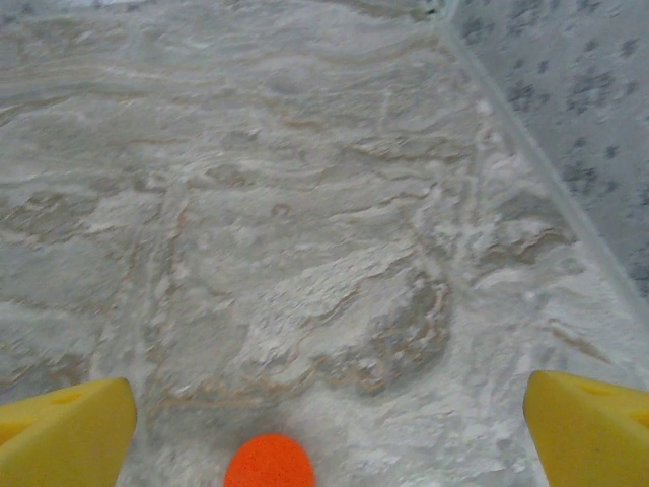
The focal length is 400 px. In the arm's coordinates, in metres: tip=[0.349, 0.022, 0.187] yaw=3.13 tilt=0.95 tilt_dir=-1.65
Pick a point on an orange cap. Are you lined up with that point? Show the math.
Orange cap: pixel (271, 461)
Where the gripper would land if lowered straight down: (305, 436)
Offset right in the image ≈ -0.020 m
Offset up in the image ≈ -0.013 m
Image right, in the arm's axes = (cos(yaw), sin(yaw)) = (cos(3.13), sin(3.13)) = (-1.000, 0.012)
Image up, in the arm's axes = (-sin(yaw), cos(yaw)) = (-0.012, -1.000)
Move = offset right × image right + offset up × image up = -0.020 × (-1.000, 0.012) + (-0.013) × (-0.012, -1.000) = (0.020, 0.013) m
Target = tip + move = (0.349, 0.022) + (0.020, 0.013) = (0.369, 0.035) m
Distance to move = √(0.020² + 0.013²) = 0.024 m
Lined up (within 0.02 m)? 0.024 ≥ 0.02, so no
